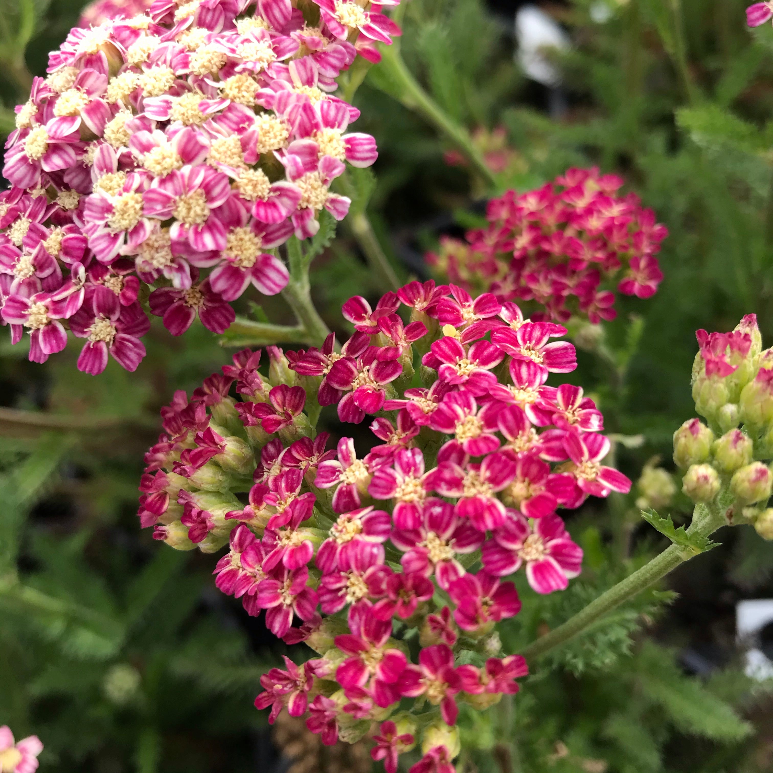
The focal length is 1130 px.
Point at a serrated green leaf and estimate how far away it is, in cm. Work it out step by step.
Position in the image: (678, 533)
Edges: (641, 511), (709, 549)
Size in the image = √((709 - 641)² + (549 - 511)²) = 78 px
Physical size ≈ 1.1 cm
Depth = focal length · physical size / size in the image = 1130 · 1.1 / 78 = 15.9 cm
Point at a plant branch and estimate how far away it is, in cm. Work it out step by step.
Position in the image: (632, 582)
Edges: (526, 659), (724, 509)
Size in the image = √((724 - 526)² + (659 - 509)²) = 248 px
Physical size ≈ 3.5 cm
Depth = focal length · physical size / size in the image = 1130 · 3.5 / 248 = 15.9 cm
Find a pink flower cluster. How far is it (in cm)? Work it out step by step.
Position in the image: (561, 249)
Edges: (427, 258), (666, 235)
Size in the image = √((666 - 427)² + (258 - 235)²) = 240 px
Physical size ≈ 4.4 cm
Depth = focal length · physical size / size in the image = 1130 · 4.4 / 240 = 20.7 cm
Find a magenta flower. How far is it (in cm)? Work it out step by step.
Position in the image: (369, 655)
Edges: (357, 604), (382, 706)
Size in the image = √((382 - 357)² + (706 - 604)²) = 105 px
Physical size ≈ 1.3 cm
Depth = focal length · physical size / size in the image = 1130 · 1.3 / 105 = 14.0 cm
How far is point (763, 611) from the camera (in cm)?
22.4
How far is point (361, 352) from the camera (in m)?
0.165
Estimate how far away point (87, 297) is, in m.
0.166
